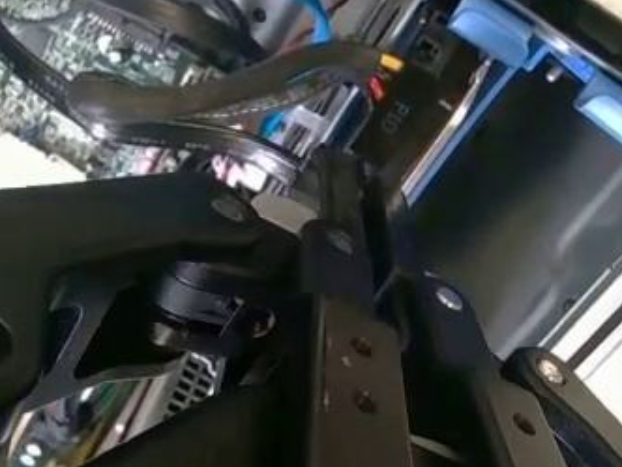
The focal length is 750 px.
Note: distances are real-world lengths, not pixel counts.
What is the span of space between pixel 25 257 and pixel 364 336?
43 mm

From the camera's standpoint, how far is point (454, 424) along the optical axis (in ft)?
0.319

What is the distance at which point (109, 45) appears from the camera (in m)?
0.298

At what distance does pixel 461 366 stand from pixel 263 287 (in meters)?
0.031

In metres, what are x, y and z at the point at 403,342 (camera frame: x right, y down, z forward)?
(0.014, 0.017, 0.115)

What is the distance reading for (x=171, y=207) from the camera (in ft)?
0.353

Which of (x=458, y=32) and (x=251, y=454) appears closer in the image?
(x=251, y=454)

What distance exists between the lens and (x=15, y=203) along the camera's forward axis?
9.3 cm

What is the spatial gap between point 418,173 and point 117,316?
0.284 feet

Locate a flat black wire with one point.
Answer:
(195, 92)

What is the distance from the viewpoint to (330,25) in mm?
203

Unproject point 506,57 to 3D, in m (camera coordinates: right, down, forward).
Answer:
(0.040, -0.036, 0.149)

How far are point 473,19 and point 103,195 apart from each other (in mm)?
82

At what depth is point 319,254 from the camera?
0.113m

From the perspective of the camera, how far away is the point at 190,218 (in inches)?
4.21

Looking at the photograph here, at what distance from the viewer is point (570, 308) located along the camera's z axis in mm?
171

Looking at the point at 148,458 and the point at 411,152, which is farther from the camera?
the point at 411,152

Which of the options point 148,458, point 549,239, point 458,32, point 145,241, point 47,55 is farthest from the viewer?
point 47,55
